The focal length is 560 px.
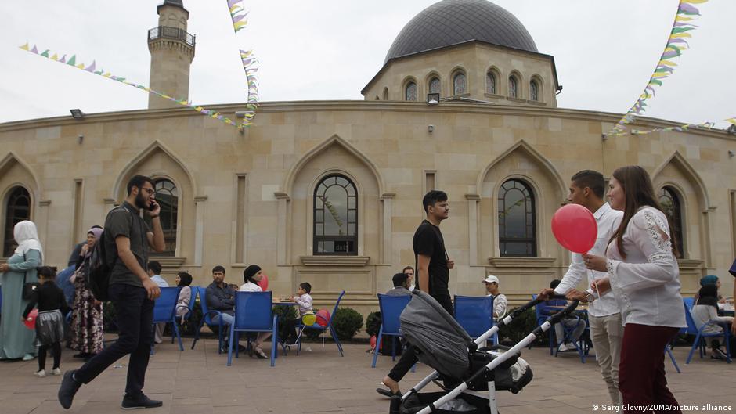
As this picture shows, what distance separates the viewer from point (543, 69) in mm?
23516

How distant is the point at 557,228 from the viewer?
3779 mm

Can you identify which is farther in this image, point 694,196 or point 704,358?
point 694,196

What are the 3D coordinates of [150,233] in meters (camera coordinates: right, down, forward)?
(-2.10, 0.26, 5.38)

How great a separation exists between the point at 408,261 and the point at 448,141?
10.3 feet

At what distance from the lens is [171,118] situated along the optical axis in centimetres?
1399

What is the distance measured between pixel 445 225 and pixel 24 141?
11300 mm

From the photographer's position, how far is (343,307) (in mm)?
13086

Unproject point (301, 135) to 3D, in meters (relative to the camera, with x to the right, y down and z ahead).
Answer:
(-1.65, -1.77, 13.67)

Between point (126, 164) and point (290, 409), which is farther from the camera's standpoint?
point (126, 164)

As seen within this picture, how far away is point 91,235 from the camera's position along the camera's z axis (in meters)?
7.80

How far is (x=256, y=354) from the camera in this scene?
8531 mm

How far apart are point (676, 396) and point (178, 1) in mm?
36947

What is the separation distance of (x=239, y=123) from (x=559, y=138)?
8.07 meters

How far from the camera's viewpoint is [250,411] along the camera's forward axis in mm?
4922

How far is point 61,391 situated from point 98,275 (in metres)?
1.00

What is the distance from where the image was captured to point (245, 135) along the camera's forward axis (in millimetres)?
13734

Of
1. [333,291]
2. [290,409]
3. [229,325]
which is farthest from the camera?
[333,291]

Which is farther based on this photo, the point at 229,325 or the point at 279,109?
the point at 279,109

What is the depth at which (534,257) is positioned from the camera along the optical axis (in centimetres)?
1387

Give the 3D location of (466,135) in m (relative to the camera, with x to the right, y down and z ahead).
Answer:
(2.44, -1.77, 13.83)

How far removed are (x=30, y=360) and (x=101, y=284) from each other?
146 inches

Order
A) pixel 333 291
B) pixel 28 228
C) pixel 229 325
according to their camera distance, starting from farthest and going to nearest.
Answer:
pixel 333 291, pixel 229 325, pixel 28 228
